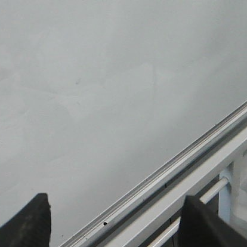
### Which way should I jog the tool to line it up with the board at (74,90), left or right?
left

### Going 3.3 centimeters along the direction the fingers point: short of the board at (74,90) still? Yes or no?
yes

